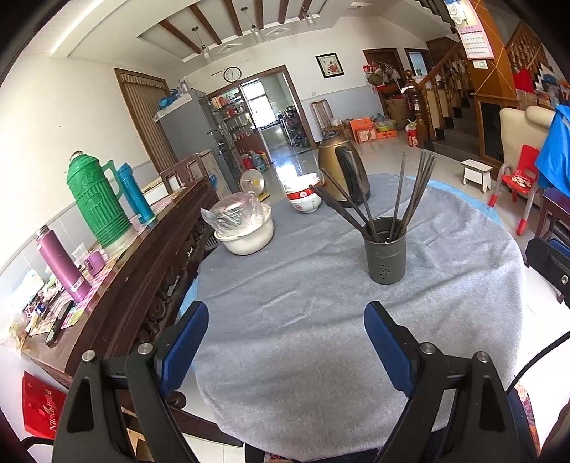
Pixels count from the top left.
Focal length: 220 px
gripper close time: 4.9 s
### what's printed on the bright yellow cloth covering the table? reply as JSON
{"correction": "the table cloth is grey, not bright yellow", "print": "none obvious"}

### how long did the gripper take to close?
4.9 s

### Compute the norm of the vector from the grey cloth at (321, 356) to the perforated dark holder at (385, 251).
196mm

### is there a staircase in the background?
yes, at the right

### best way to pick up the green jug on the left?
by its side handle, kept upright

